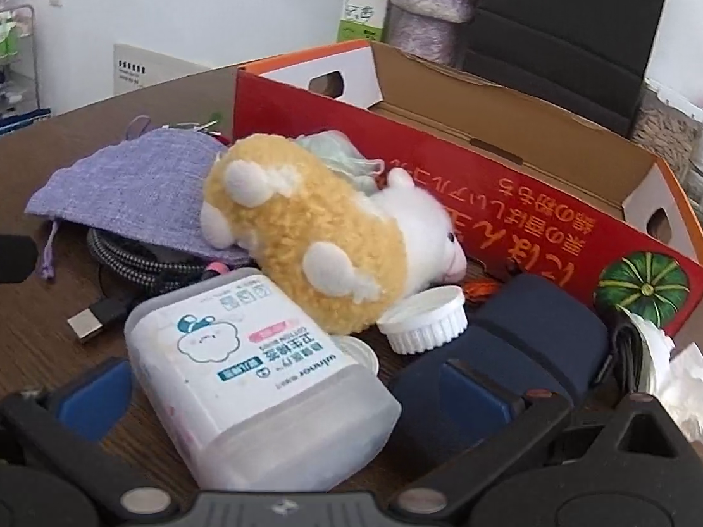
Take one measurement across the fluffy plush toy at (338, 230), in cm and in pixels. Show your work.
True size: about 10.8 cm
Edge pixels: (229, 147), (419, 292)
Size in the image = sqrt((419 - 229)^2 + (292 - 147)^2) = 239 px
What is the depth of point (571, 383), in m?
0.171
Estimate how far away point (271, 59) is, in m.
0.322
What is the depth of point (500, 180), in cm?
23.6
